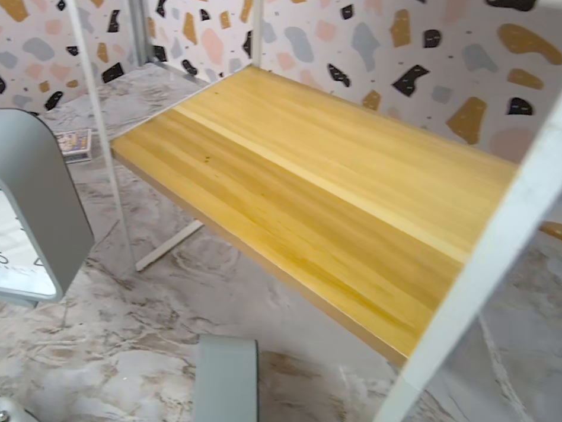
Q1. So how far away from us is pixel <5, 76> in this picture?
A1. 65.3cm.

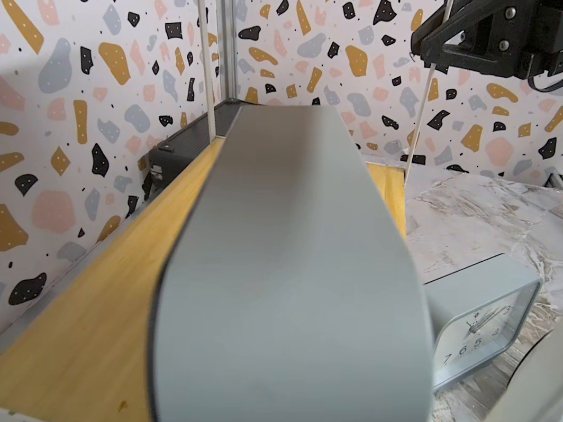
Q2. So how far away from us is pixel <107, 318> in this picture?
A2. 19.0cm.

